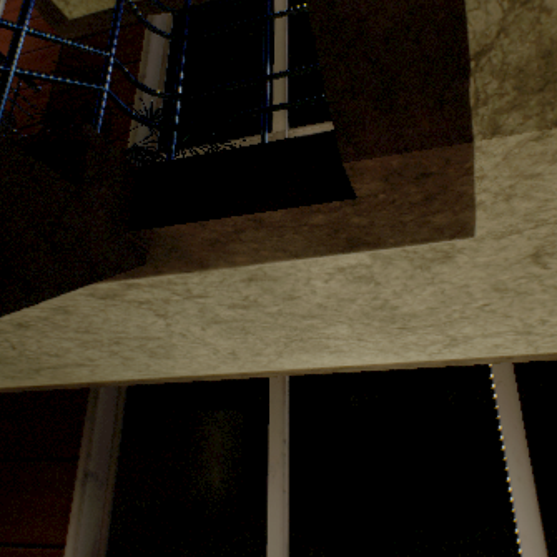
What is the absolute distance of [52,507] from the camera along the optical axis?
145 inches

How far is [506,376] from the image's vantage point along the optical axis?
10.2 ft

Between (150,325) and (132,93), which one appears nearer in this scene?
(150,325)

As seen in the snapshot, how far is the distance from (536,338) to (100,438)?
284cm

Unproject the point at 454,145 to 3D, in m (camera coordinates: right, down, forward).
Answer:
(0.34, -0.26, 0.98)

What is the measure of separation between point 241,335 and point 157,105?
317cm

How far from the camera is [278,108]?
1.56 metres

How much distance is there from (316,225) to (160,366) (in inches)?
80.8

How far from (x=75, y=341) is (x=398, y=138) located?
6.59ft

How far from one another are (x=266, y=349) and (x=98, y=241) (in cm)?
155

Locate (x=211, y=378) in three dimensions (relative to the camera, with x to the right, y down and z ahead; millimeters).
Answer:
(-419, 615, 3502)

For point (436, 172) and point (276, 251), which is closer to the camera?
point (436, 172)

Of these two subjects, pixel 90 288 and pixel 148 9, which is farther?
pixel 148 9

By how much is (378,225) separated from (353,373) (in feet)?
7.48

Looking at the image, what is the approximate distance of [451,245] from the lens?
1.44m

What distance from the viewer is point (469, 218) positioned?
1281mm

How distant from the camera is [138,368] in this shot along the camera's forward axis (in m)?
3.17

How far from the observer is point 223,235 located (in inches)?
54.5

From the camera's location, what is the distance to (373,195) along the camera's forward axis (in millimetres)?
1172

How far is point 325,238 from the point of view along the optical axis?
1401 mm

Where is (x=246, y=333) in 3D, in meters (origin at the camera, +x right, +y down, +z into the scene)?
(-0.14, 0.23, 2.38)

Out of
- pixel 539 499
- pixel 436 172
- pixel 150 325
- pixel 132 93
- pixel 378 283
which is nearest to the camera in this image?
pixel 436 172

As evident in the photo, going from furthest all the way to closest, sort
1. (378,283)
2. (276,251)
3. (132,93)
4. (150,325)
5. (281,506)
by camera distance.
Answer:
(132,93) > (281,506) > (150,325) > (378,283) > (276,251)
